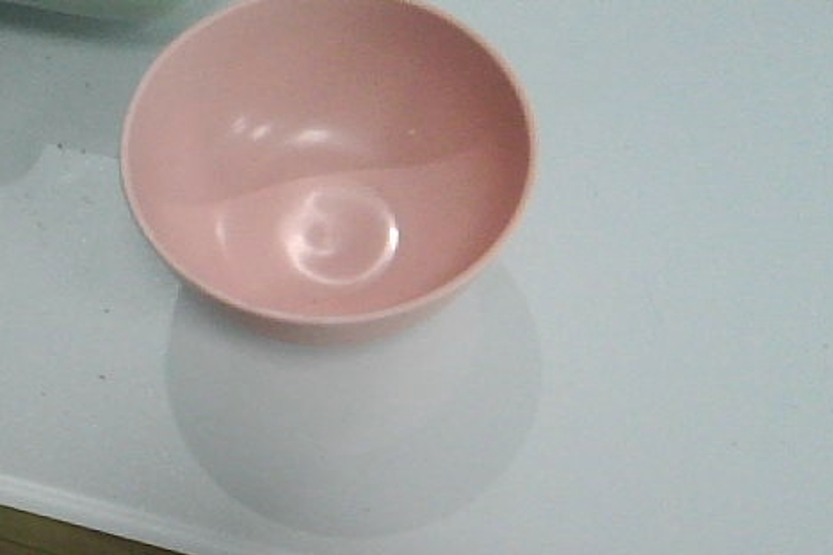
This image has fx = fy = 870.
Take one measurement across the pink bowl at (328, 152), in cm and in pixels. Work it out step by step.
True span ≈ 13.0 cm
Edges: (123, 170), (531, 170)
Span in the image = 531 − 123 = 408 px
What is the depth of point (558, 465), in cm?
30.1
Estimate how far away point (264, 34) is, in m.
0.317
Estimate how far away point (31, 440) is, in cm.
31.0
